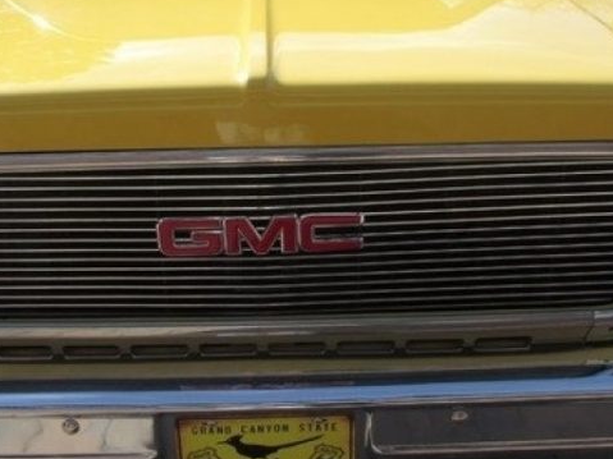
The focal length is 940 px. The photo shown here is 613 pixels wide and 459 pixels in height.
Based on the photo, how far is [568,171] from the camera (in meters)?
1.89

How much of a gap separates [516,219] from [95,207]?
85 centimetres

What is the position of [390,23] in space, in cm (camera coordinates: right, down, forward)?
(19, -47, 212)

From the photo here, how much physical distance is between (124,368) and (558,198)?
957mm

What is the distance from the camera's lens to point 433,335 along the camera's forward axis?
1.99 metres

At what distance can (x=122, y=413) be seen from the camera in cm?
187

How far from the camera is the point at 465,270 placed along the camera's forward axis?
1960 millimetres

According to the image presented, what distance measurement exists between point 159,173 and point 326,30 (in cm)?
54

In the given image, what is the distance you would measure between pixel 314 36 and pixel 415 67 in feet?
0.88

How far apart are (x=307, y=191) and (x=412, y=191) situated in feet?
0.69

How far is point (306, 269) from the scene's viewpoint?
1.90 meters

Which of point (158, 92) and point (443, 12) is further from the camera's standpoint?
point (443, 12)

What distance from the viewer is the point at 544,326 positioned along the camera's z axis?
6.59 ft

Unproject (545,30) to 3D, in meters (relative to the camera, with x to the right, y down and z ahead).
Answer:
(0.55, -0.46, 2.16)

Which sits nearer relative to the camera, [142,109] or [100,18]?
[142,109]

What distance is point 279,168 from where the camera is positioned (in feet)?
5.86

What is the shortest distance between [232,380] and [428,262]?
1.53ft

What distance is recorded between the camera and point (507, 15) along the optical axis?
226 cm

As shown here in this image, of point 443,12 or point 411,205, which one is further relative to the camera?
point 443,12

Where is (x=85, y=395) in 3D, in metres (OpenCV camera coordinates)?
(-0.44, 0.33, 1.88)

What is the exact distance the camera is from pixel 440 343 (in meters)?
2.03
